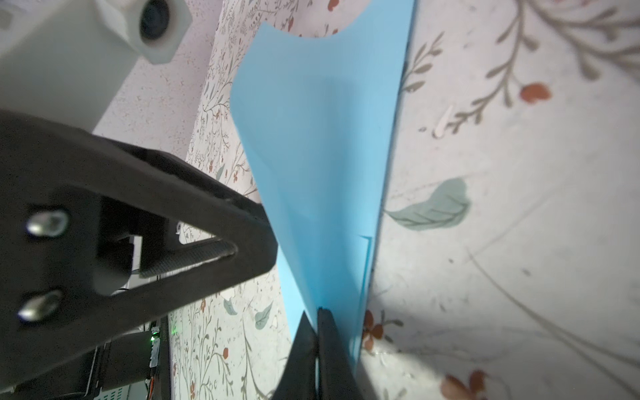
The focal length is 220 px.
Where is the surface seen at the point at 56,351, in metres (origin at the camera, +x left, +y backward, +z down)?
(0.072, -0.061, 0.040)

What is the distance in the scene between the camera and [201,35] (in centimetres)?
49.8

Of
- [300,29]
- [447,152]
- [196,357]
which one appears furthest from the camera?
[196,357]

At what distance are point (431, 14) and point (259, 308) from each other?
16.9 centimetres

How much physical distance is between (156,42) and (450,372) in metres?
0.161

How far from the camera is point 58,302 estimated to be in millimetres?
63

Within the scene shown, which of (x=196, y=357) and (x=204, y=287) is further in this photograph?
(x=196, y=357)

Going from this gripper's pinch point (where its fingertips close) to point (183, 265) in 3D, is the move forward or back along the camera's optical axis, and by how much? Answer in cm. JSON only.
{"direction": "forward", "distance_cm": 2.9}

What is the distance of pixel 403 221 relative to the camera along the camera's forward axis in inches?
3.17

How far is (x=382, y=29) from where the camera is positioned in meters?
0.098

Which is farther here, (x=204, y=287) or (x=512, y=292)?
(x=204, y=287)

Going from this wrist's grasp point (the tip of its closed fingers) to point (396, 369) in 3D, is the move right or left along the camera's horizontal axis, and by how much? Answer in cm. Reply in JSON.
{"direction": "right", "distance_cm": 2.7}

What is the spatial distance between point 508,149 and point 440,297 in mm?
44

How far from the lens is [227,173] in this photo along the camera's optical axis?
0.248 meters

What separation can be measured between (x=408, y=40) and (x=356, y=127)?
0.037m

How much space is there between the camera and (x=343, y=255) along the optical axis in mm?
94

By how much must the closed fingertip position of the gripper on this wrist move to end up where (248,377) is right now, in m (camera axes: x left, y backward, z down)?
(0.044, -0.051, 0.061)

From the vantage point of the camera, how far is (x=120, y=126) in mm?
474

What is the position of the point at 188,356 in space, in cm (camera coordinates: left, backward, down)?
(14.6, -25.1, 17.0)

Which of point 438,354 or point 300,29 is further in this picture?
point 300,29

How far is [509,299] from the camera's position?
2.19 inches

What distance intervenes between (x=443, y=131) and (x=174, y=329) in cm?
40.3

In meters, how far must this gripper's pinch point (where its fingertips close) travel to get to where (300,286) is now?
0.015

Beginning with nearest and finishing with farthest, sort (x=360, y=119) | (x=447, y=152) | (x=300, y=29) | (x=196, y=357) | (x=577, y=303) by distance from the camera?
(x=577, y=303) < (x=447, y=152) < (x=360, y=119) < (x=300, y=29) < (x=196, y=357)

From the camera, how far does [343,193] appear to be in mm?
99

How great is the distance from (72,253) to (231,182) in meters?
0.171

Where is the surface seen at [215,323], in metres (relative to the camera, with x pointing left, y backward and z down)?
(0.094, -0.204, 0.111)
